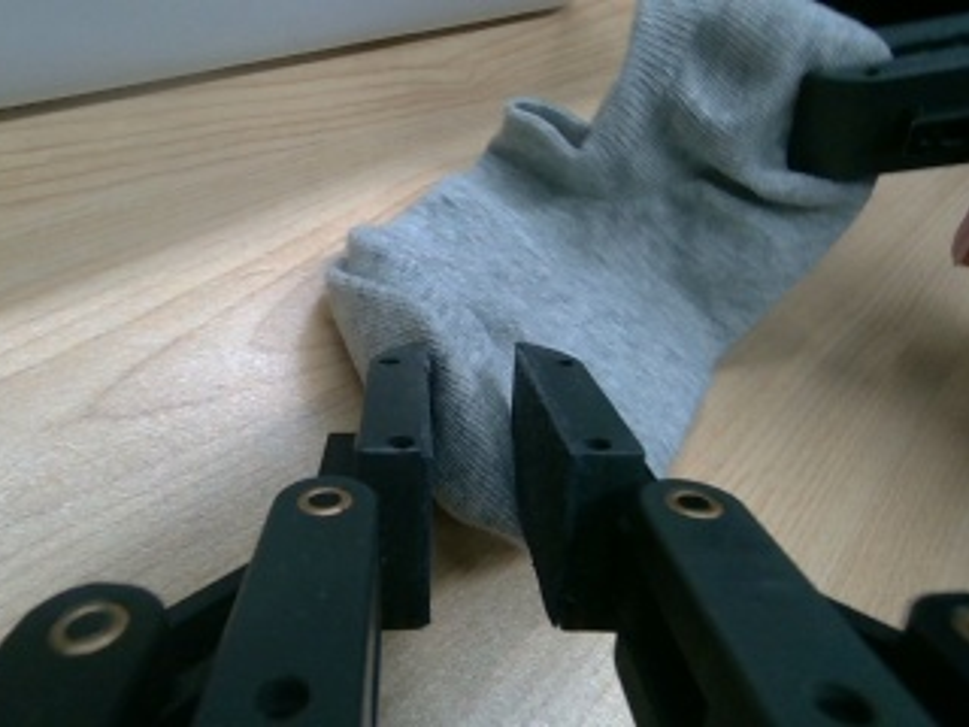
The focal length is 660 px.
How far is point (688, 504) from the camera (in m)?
0.07
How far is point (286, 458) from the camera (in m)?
0.11
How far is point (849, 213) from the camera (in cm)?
15.0
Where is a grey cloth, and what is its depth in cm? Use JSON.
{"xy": [613, 246], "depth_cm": 15.2}
